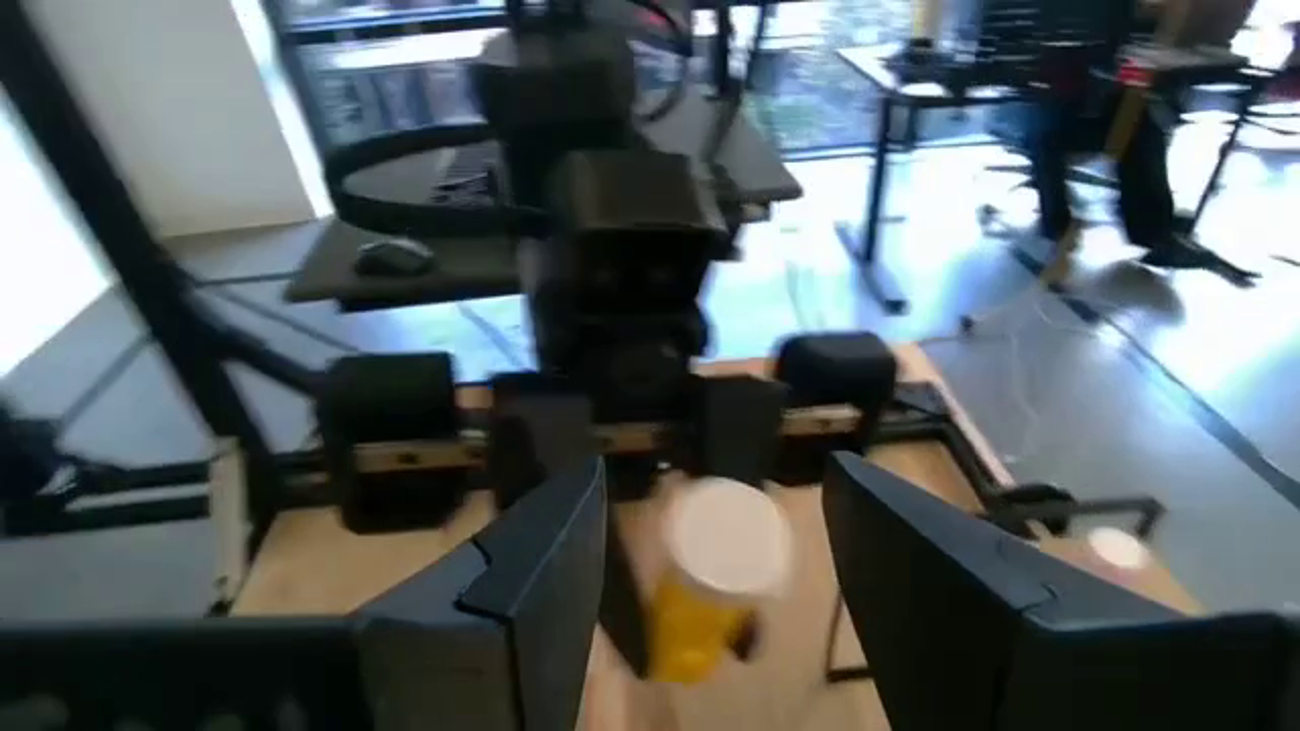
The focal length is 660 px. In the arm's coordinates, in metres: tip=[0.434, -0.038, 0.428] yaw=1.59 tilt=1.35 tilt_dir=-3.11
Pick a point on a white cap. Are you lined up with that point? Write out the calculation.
White cap: at (728, 541)
Spot straight below the gripper: (726, 604)
Gap right in the image ≈ 0.001 m
Gap up in the image ≈ 0.013 m
Image right, in the arm's axes = (cos(yaw), sin(yaw)) = (cos(1.59), sin(1.59)) = (-0.019, 1.000)
Image up, in the arm's axes = (-sin(yaw), cos(yaw)) = (-1.000, -0.019)
Move = gap right · image right + gap up · image up = 0.001 · (-0.019, 1.000) + 0.013 · (-1.000, -0.019) = (-0.013, 0.001) m
Target = tip + move = (0.434, -0.038) + (-0.013, 0.001) = (0.421, -0.037) m
Distance to move = √((-0.013)² + 0.001²) = 0.013 m
Lined up (within 0.02 m)? 0.013 < 0.02, so yes
